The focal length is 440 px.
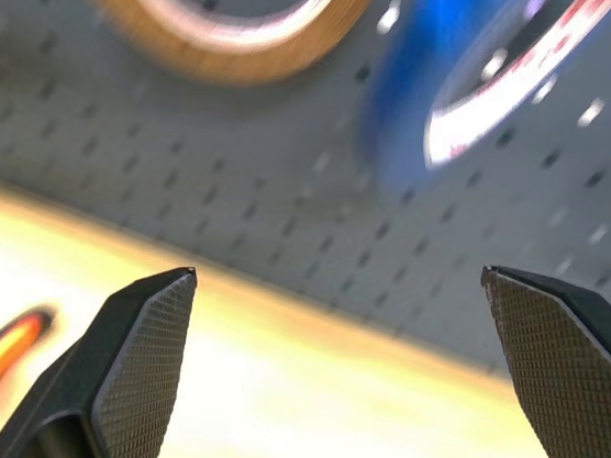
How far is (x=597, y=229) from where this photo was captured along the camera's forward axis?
0.735 ft

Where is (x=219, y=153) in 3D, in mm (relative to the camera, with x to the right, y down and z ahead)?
(-45, -39, 226)

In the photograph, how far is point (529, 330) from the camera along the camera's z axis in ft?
0.282

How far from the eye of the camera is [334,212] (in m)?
0.240

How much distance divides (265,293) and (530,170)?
0.553ft

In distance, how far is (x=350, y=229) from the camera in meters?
0.246

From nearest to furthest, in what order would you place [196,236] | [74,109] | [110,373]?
[110,373] → [74,109] → [196,236]

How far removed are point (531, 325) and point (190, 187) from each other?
19.6 centimetres

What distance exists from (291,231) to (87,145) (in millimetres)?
123

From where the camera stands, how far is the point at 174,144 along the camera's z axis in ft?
0.745

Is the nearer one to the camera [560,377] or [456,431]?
[560,377]

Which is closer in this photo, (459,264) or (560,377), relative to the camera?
(560,377)

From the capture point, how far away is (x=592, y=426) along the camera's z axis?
66 millimetres

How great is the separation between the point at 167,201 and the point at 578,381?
224mm

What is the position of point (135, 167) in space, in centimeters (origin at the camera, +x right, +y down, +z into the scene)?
(-9.4, -3.4, 24.0)

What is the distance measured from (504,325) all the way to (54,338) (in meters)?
0.213

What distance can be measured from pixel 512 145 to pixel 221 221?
0.158 m

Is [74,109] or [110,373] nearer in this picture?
[110,373]

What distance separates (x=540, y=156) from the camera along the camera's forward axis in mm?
203

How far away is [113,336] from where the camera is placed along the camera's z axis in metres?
0.066

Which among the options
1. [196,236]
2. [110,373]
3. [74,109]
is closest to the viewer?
[110,373]

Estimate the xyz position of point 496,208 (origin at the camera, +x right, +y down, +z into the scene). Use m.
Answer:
(0.098, -0.011, 0.224)

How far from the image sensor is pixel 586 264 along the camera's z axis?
9.37 inches
